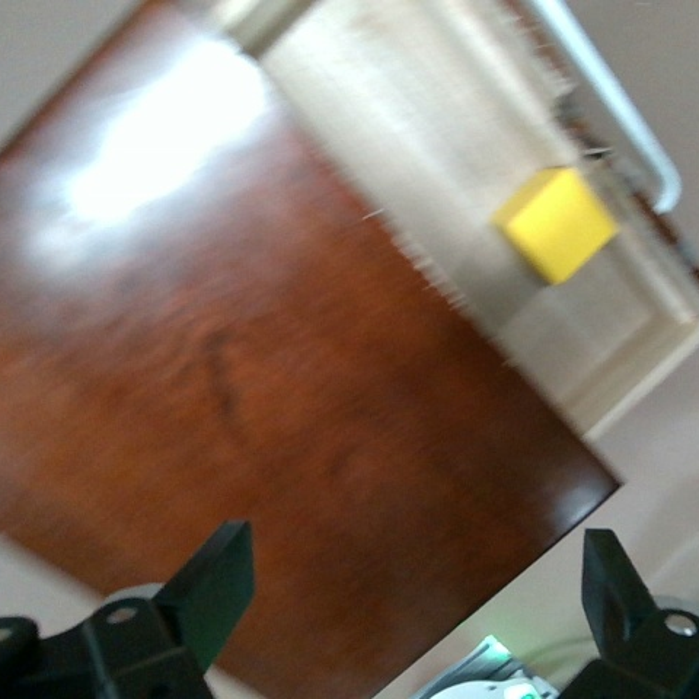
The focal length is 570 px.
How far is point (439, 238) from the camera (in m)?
0.368
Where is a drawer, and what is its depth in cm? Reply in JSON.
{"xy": [441, 144], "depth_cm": 35.4}
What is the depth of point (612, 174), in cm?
31.9
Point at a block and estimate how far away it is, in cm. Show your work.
Location: (555, 223)
Edges: (523, 185), (590, 258)
Apparent span = √((590 - 523)² + (258 - 185)²) = 99 px
Physical span ≈ 6.3 cm
Distance from the camera = focal length · physical span / apparent span = 570 · 6.3 / 99 = 36.3 cm
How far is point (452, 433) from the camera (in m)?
0.314
